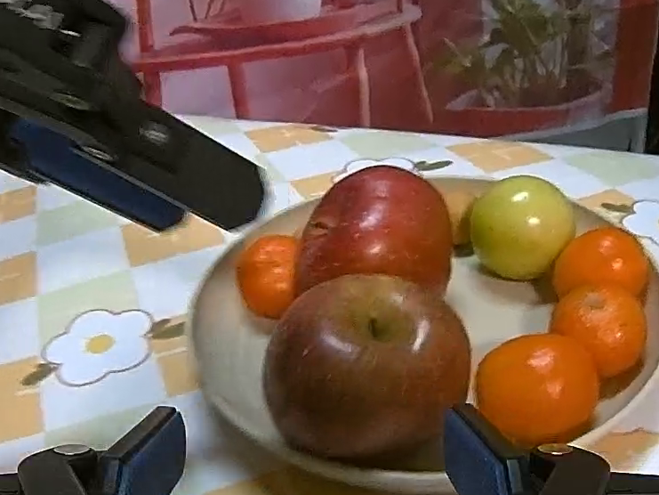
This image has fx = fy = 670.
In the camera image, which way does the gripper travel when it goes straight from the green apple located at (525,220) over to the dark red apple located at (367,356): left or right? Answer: Left.
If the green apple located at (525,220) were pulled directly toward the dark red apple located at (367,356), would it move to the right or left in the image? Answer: Left.
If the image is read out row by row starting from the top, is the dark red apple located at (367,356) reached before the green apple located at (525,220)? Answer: No.
